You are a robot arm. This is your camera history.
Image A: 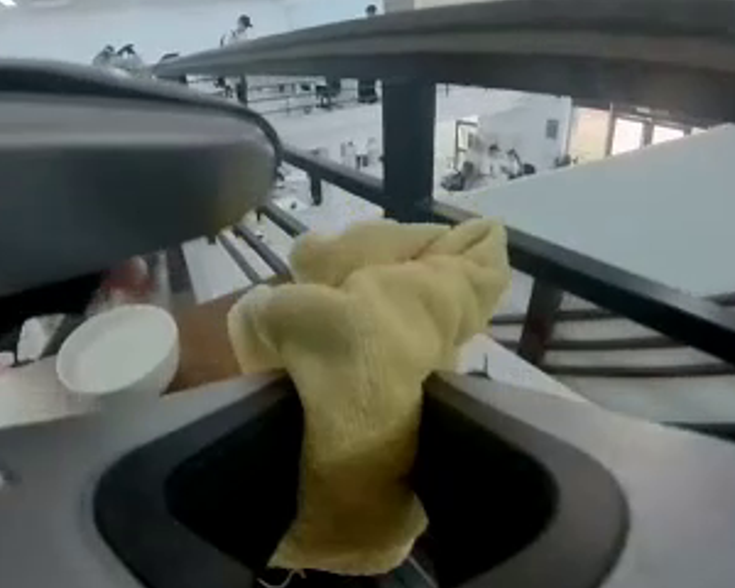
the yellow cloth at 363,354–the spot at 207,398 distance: 3.7 cm
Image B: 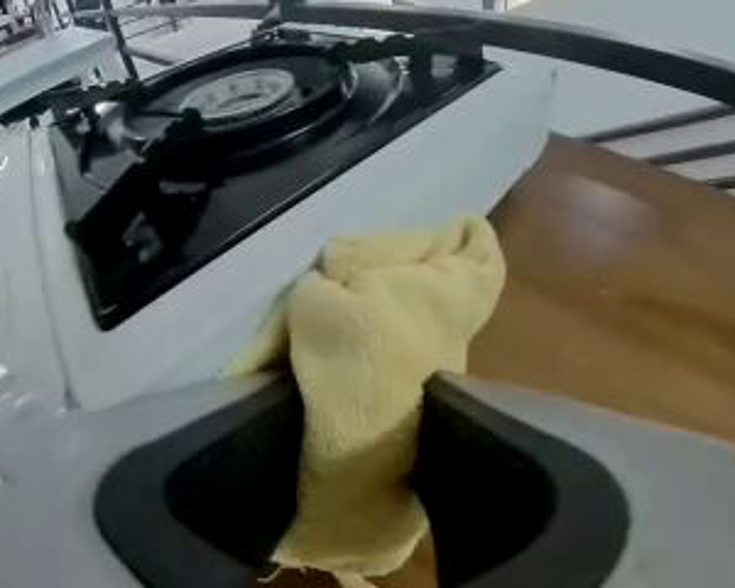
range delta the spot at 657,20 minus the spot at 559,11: -24.5 cm
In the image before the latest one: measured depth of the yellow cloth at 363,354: 9.0 cm
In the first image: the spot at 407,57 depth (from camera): 32.2 cm
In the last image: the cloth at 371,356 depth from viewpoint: 9.8 cm
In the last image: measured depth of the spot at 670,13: 97.4 cm
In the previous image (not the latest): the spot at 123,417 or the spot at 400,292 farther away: the spot at 400,292
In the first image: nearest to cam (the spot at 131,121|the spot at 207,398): the spot at 131,121
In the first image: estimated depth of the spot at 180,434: 6.8 cm
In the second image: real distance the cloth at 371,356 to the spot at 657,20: 188.6 cm
